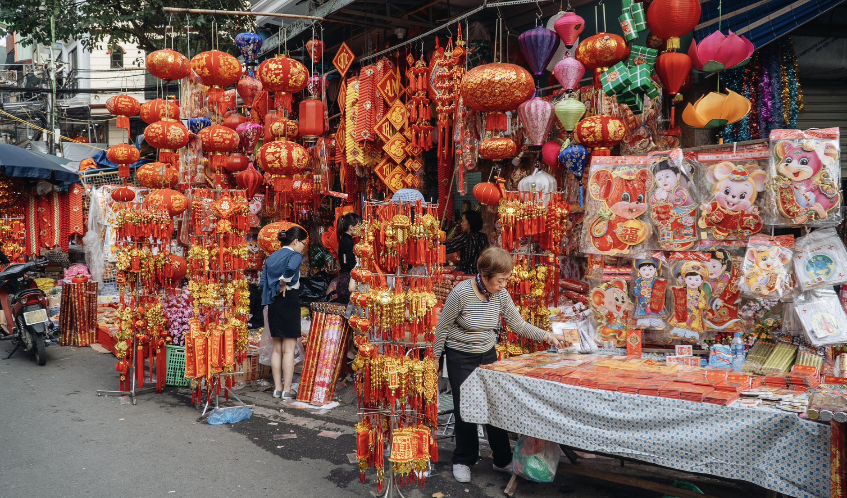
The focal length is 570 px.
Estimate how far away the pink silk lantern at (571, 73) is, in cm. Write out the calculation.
Opposite edges: (557, 62), (576, 87)
Actual span ≈ 26.1 cm
Apparent span = sqrt((576 - 557)^2 + (87 - 62)^2) = 31 px
Distance from the camera = focal length * actual span / apparent span = 570 * 26.1 / 31 = 479.9 cm
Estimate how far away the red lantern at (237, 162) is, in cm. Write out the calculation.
Opposite edges: (224, 162), (248, 162)
Actual span ≈ 30.8 cm
Apparent span = 248 - 224 = 24 px
Distance from the camera = focal length * actual span / apparent span = 570 * 30.8 / 24 = 731.5 cm
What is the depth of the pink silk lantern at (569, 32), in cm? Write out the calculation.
Opposite edges: (584, 21), (565, 47)
Actual span ≈ 27.0 cm
Apparent span = sqrt((584 - 565)^2 + (47 - 21)^2) = 32 px
Distance from the camera = focal length * actual span / apparent span = 570 * 27.0 / 32 = 480.9 cm
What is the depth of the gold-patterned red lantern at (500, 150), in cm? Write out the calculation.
Opposite edges: (478, 152), (516, 145)
Actual span ≈ 35.8 cm
Apparent span = sqrt((516 - 478)^2 + (152 - 145)^2) = 39 px
Distance from the camera = focal length * actual span / apparent span = 570 * 35.8 / 39 = 523.2 cm
